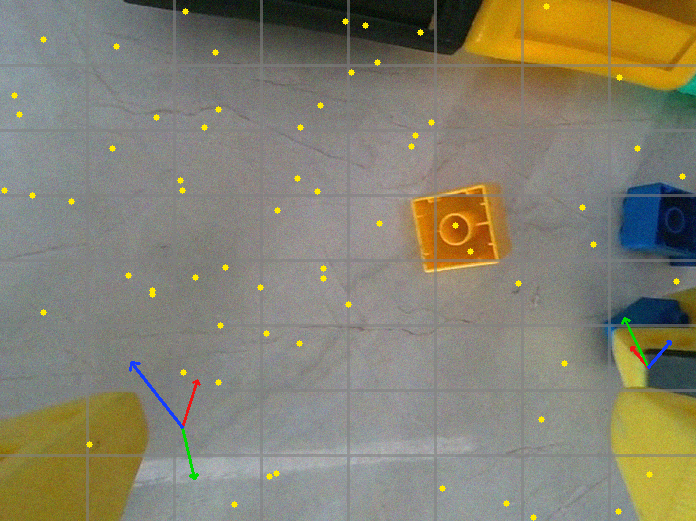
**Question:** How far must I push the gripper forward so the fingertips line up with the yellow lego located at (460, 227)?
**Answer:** 10.7 cm

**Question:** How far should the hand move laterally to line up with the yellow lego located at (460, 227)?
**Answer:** Right by 3.6 cm

